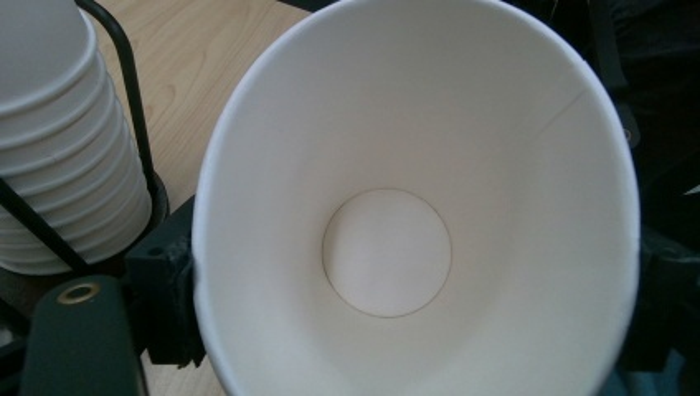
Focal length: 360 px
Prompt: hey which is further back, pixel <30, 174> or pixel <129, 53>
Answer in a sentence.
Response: Pixel <129, 53> lies farther out.

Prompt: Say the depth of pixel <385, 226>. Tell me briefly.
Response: Depth: 0.148 metres.

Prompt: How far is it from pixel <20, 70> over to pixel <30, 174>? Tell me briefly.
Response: ~0.043 metres

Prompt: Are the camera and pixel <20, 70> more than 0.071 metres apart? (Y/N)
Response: Y

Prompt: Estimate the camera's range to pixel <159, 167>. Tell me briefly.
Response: 0.269 metres.

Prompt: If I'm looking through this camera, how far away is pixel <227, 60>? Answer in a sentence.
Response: The camera is 0.364 metres from pixel <227, 60>.

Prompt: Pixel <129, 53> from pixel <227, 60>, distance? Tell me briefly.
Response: Around 0.205 metres, point to point.

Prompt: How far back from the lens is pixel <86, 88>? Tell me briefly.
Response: Looks like 0.151 metres.

